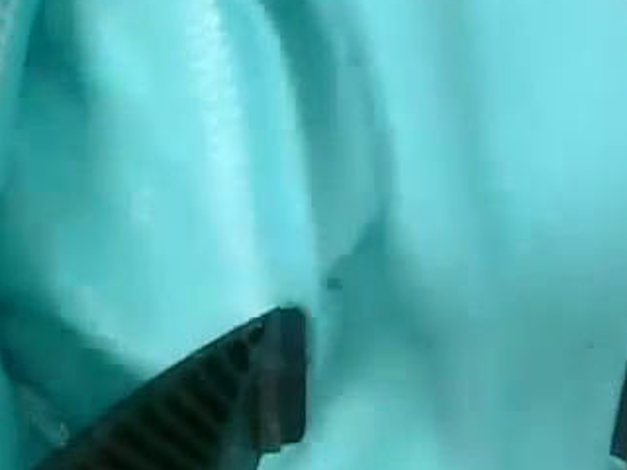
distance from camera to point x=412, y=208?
Roughly 14.3 centimeters from the viewpoint.
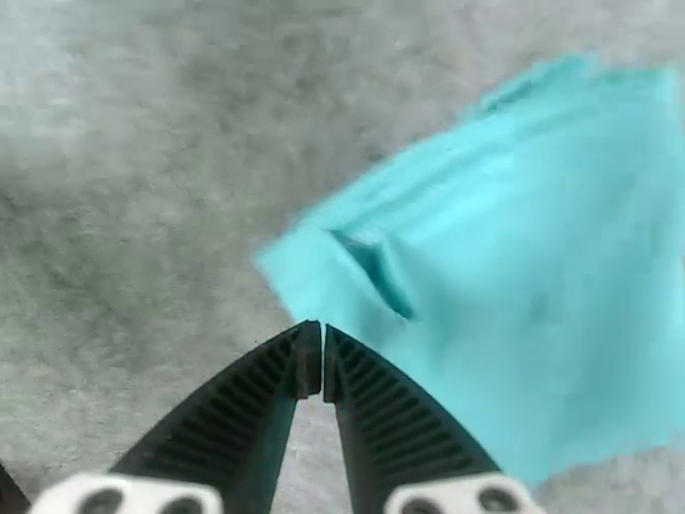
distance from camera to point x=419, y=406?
Roughly 10.0 centimeters from the viewpoint.
